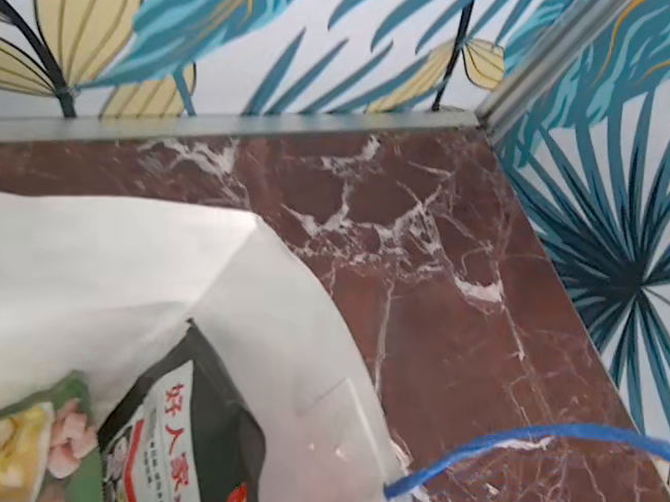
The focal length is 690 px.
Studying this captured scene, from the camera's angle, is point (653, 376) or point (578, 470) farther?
point (653, 376)

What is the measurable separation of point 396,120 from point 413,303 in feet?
0.77

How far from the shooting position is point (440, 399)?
0.62 metres

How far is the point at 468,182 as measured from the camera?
79.7 cm

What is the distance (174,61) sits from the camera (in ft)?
1.96

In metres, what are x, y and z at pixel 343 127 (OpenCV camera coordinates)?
(0.011, -0.125, 0.746)

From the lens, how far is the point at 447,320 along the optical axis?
0.68 m

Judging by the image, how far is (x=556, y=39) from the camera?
2.647 ft

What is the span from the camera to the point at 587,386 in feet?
2.39

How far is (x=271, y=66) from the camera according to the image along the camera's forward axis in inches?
25.91

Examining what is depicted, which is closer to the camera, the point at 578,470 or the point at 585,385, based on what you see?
the point at 578,470

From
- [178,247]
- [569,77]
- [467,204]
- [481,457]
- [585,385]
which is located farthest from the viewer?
[569,77]

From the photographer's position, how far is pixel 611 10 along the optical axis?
765 mm

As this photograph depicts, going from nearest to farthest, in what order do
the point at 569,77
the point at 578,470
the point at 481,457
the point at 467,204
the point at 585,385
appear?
1. the point at 481,457
2. the point at 578,470
3. the point at 585,385
4. the point at 467,204
5. the point at 569,77

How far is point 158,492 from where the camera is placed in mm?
291

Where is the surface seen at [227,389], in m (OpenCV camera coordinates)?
(-0.040, 0.049, 0.266)

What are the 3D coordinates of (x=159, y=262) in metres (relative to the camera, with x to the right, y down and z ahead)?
(-0.074, 0.004, 0.300)

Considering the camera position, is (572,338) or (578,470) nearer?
(578,470)

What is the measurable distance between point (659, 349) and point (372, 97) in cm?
42.0

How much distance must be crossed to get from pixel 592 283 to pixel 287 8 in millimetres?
486

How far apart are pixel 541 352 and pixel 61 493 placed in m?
0.52

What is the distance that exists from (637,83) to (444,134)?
0.723 feet

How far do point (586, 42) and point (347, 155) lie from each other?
12.70 inches
